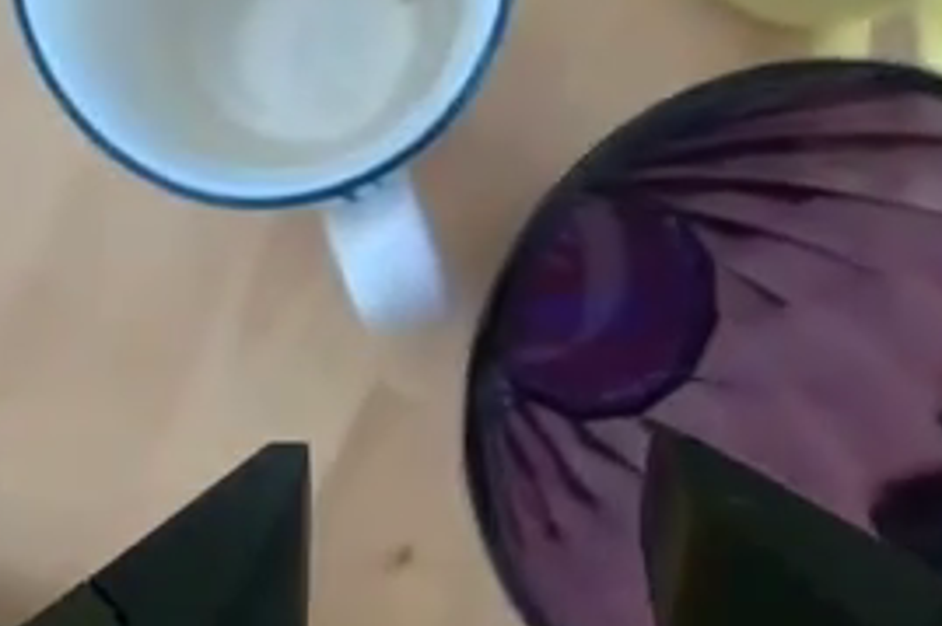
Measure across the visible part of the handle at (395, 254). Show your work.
Real size ≈ 1.7 cm
Edges: (344, 275), (432, 240)
Size in pixels = √((432 − 344)² + (275 − 240)²) = 95 px
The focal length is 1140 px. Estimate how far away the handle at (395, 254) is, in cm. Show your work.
Depth = focal length × real size ÷ size in pixels = 1140 × 1.7 ÷ 95 = 20.4 cm
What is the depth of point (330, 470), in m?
0.302
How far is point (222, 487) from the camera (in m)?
0.092
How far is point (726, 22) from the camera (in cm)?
29.0
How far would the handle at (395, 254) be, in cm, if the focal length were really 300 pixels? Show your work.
Depth = focal length × real size ÷ size in pixels = 300 × 1.7 ÷ 95 = 5.4 cm
